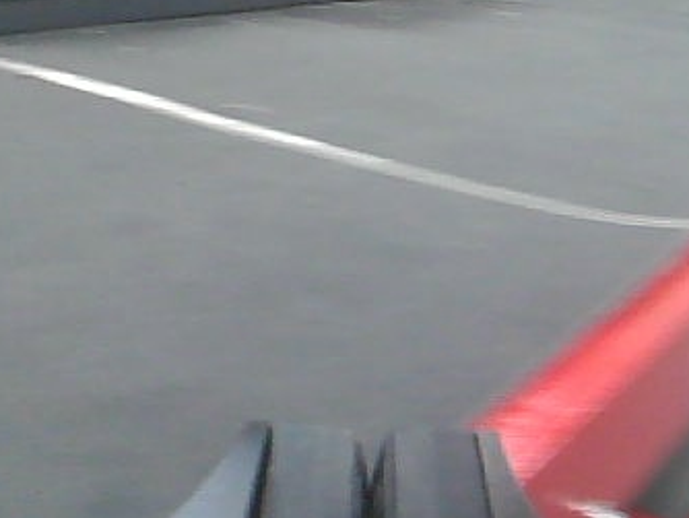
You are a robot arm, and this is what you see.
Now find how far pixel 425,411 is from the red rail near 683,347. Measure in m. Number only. 0.200
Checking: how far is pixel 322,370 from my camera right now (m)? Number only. 0.454
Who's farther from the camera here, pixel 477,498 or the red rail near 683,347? red rail near 683,347
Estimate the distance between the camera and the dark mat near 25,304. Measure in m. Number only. 0.507
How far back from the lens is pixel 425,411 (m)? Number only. 0.420
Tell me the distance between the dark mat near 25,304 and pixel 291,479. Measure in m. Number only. 0.422
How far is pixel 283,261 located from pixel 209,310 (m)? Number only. 0.084
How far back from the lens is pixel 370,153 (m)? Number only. 0.808
